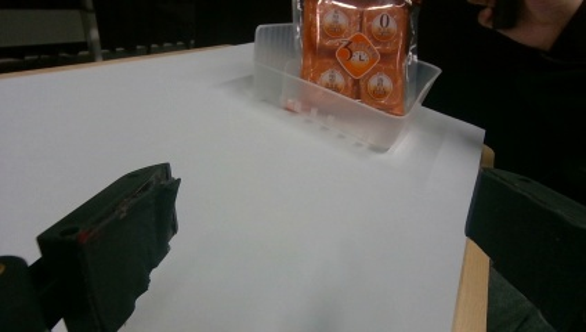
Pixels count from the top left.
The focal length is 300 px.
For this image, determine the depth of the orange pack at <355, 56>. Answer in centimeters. Maybe 39.1 cm.
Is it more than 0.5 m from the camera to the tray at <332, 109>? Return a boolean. False
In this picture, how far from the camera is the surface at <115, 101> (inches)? About 13.7 in from the camera.
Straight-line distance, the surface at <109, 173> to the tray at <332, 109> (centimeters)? They're about 25.1 cm apart.
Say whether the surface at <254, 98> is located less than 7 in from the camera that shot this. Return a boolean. False
